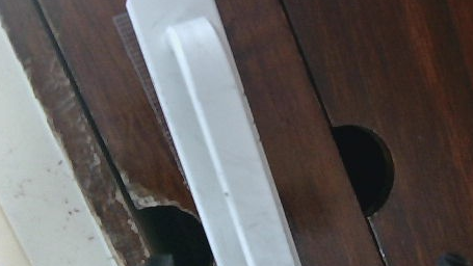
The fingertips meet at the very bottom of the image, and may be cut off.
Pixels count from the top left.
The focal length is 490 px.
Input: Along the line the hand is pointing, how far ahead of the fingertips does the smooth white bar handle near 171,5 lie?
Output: ~2.2 cm.
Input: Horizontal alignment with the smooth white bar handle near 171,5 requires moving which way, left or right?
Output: Left.
